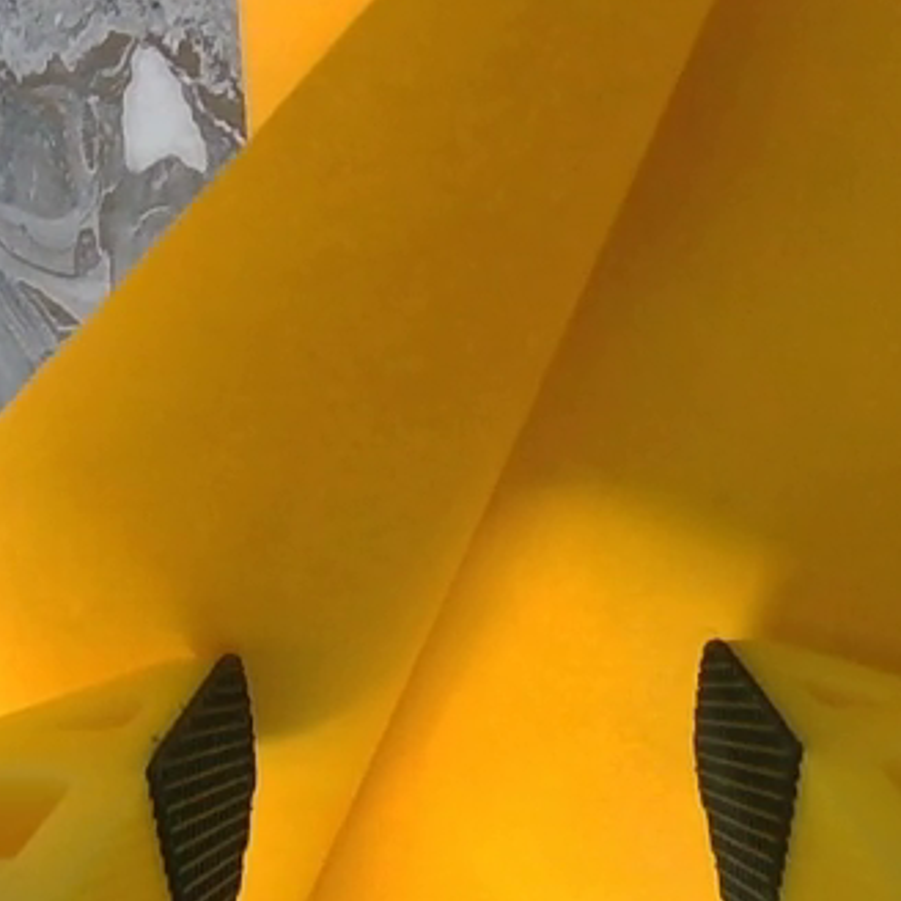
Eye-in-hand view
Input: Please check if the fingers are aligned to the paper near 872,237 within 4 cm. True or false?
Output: False
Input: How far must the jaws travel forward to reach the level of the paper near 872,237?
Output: 0.5 cm along the approach axis.
